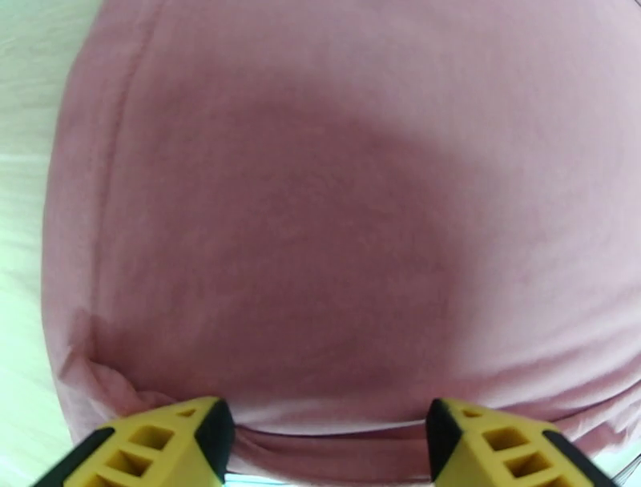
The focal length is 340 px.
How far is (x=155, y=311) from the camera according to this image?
3.06 inches

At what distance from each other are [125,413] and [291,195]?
3.16 inches

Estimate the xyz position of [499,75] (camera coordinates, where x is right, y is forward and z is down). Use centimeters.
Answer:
(4.8, 7.3, -4.8)

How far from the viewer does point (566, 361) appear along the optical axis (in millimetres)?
105

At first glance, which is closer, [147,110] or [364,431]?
[147,110]

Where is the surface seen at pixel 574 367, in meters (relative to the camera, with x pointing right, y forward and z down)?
(0.108, 0.106, 0.050)

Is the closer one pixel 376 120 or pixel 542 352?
pixel 376 120

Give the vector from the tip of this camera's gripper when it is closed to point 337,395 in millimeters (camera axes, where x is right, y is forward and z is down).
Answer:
(2, -1, -7)

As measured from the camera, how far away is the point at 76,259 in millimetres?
71

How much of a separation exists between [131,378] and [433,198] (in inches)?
3.86

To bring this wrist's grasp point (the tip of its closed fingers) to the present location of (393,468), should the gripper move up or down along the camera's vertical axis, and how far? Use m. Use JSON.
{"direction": "down", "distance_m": 0.027}

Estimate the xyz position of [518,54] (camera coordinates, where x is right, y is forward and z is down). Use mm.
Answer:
(57, 72, -57)

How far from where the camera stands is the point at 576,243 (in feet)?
0.297

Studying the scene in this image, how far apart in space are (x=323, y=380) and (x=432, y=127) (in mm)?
72

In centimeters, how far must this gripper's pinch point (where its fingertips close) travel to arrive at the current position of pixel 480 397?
5.2

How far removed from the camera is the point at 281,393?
8.7 cm

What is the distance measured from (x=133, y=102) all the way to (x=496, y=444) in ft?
0.415

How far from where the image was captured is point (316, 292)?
0.082 m

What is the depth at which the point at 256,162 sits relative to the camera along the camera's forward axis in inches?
2.83

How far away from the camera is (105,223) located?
70 millimetres

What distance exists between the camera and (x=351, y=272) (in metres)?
0.081

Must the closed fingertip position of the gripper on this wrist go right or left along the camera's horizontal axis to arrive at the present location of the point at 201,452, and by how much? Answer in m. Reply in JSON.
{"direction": "left", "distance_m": 0.033}

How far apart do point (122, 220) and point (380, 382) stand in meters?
0.082

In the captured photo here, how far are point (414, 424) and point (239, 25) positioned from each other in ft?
0.412
